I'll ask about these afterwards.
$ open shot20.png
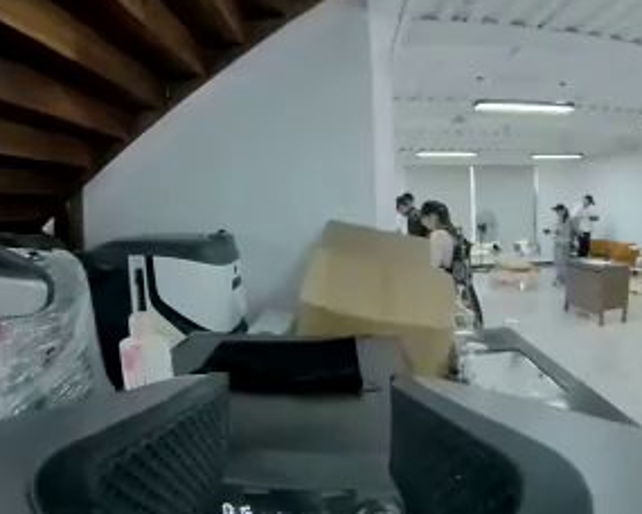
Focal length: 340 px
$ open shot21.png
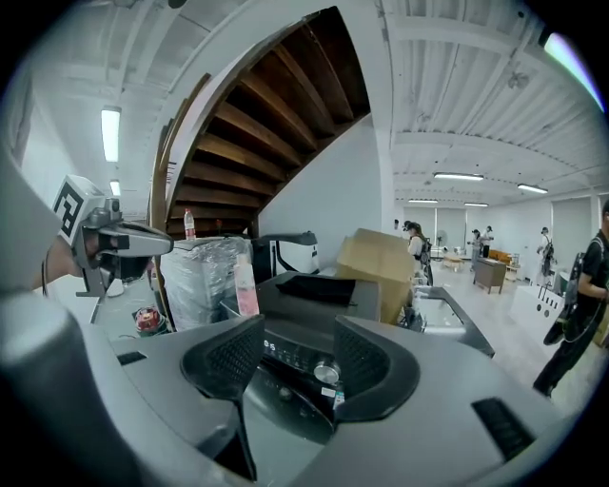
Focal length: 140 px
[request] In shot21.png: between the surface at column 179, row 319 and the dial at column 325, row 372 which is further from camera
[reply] surface at column 179, row 319
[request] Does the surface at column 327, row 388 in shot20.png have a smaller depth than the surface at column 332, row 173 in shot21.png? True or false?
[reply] True
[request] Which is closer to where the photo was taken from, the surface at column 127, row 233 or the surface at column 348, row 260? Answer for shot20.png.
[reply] surface at column 348, row 260
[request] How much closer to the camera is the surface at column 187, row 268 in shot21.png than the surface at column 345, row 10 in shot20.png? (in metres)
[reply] 0.88
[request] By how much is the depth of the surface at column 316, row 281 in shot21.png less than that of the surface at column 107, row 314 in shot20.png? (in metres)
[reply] 0.54
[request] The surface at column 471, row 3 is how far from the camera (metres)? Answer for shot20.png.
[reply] 1.83
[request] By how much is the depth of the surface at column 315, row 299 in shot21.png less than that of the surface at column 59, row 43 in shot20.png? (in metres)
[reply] 0.27
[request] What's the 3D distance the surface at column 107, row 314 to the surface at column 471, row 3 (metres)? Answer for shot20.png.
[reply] 2.82
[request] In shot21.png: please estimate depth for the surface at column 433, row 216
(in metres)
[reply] 4.73
